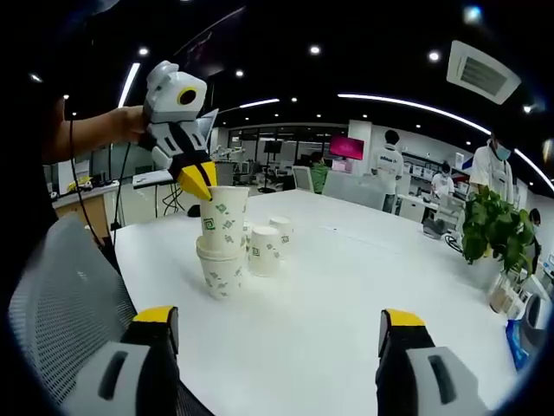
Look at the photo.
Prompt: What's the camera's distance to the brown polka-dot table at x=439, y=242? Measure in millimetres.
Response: I can't find the brown polka-dot table in this picture.

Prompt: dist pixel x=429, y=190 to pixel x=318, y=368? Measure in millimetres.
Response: roughly 5251 mm

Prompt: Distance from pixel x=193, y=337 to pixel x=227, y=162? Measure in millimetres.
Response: roughly 5069 mm

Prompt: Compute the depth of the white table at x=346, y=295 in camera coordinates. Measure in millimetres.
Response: roughly 306 mm

